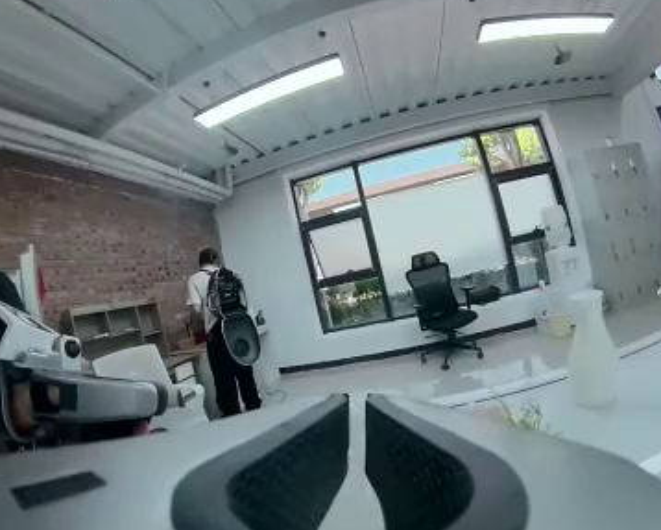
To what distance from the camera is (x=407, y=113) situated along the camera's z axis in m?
3.059

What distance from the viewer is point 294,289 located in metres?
3.667

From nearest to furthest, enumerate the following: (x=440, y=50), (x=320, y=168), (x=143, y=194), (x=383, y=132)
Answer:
(x=440, y=50), (x=143, y=194), (x=383, y=132), (x=320, y=168)

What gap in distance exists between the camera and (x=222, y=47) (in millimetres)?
1588

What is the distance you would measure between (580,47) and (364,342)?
4.279 meters

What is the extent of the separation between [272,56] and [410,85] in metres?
1.493

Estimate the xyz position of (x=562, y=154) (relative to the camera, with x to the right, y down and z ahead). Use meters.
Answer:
(2.817, -1.376, 2.630)

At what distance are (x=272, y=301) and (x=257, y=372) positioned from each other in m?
0.950

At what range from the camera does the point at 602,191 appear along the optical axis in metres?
2.149

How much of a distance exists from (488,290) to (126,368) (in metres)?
3.605

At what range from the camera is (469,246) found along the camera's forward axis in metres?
3.250

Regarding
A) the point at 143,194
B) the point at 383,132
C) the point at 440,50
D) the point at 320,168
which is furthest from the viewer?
the point at 320,168

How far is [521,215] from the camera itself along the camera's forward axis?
3050 millimetres

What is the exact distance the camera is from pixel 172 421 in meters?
1.465

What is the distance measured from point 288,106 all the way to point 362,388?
9.523 ft

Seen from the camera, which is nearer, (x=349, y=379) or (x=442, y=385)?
(x=442, y=385)

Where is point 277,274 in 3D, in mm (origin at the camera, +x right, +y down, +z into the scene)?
(-705, 123, 3721)

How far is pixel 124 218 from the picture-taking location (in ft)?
8.041

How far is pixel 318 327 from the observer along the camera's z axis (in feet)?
11.735

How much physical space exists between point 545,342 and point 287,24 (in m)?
3.449

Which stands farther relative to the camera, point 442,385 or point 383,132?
point 383,132

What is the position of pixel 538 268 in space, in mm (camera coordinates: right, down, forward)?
(2619, 51, 2987)
